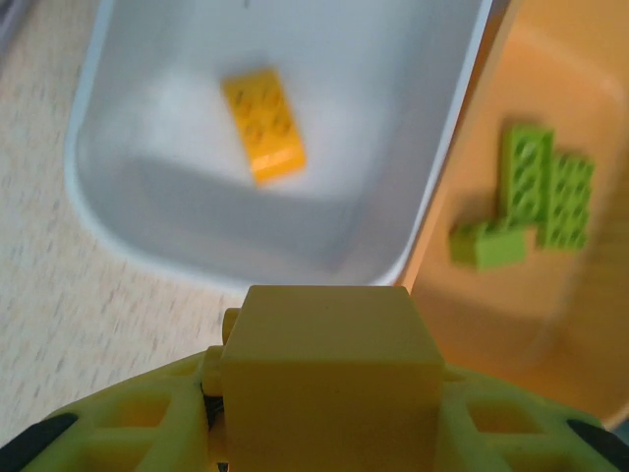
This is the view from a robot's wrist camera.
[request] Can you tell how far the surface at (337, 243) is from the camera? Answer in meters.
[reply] 0.243 m.
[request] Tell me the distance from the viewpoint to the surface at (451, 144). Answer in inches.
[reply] 7.2 in.
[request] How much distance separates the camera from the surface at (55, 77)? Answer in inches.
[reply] 8.3 in.
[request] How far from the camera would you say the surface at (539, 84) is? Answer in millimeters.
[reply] 255 mm.
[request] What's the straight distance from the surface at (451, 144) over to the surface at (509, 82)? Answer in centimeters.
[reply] 10.9 cm.
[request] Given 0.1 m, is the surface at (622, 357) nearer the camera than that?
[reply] Nope.
